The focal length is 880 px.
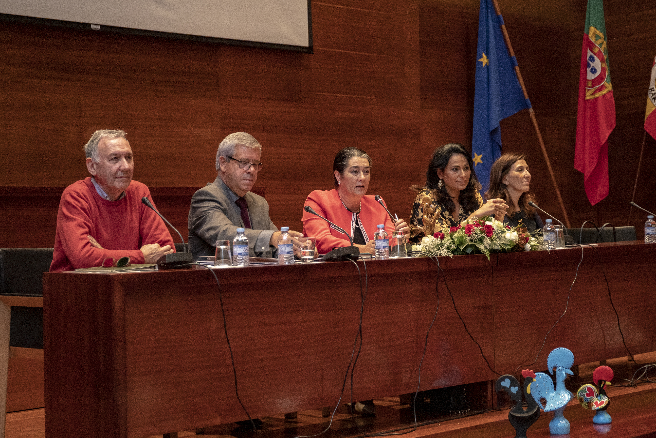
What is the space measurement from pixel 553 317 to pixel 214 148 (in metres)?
2.65

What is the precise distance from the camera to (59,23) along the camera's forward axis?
477 cm

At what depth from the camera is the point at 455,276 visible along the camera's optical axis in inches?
128

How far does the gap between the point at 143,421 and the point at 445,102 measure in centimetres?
471

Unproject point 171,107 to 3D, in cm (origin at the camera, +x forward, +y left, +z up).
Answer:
(530, 94, 67)

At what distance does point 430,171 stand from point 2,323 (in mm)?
2031

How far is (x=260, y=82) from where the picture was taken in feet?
18.7

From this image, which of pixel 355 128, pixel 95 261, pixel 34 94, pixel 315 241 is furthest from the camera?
pixel 355 128

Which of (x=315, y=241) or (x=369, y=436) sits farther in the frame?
(x=315, y=241)

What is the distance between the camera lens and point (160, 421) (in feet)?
8.30

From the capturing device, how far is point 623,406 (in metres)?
3.61

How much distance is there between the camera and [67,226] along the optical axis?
293 centimetres

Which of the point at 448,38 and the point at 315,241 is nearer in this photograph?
the point at 315,241

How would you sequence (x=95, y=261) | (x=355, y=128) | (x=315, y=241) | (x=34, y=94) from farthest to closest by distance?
1. (x=355, y=128)
2. (x=34, y=94)
3. (x=315, y=241)
4. (x=95, y=261)

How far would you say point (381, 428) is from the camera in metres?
3.10

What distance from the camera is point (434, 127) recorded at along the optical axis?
664 centimetres

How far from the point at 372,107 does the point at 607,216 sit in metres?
2.37

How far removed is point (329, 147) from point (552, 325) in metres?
2.80

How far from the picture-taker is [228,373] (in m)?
2.68

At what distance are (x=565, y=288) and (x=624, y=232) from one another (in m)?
1.42

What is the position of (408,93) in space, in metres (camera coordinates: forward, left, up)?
(6.49, -0.60, 0.93)

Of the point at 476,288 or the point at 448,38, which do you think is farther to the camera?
the point at 448,38

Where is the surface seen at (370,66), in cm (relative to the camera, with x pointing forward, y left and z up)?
(627, -30, 109)
